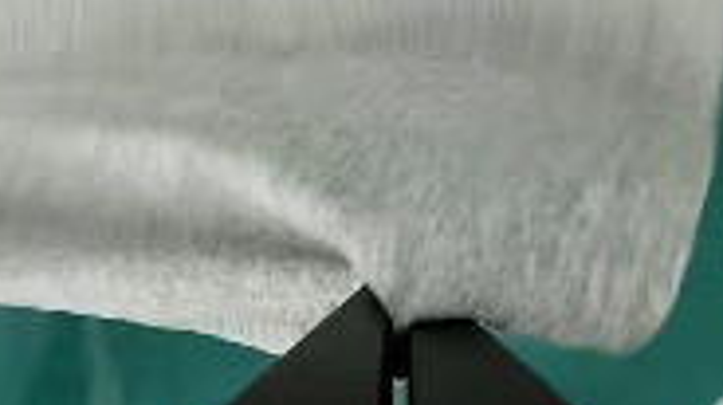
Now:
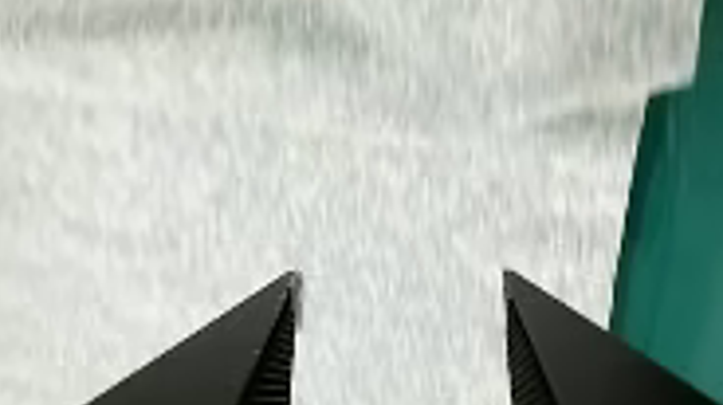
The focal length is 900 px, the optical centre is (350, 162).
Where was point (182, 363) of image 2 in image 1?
on the gripper
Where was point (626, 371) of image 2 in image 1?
on the gripper
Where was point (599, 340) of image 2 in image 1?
on the gripper
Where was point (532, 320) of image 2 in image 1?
on the gripper
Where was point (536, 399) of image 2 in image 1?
on the gripper
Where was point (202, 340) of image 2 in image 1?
on the gripper
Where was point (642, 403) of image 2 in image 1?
on the gripper
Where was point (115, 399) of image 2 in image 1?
on the gripper
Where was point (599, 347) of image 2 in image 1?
on the gripper
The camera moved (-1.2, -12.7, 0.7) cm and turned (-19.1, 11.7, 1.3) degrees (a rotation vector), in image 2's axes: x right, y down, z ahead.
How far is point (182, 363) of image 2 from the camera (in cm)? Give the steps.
Match in image 1: it moves with the camera, so can't triangulate
Depth by eye ≈ 12.6 cm
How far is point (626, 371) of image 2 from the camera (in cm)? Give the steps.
Match in image 1: it moves with the camera, so can't triangulate
Depth by eye ≈ 12.1 cm
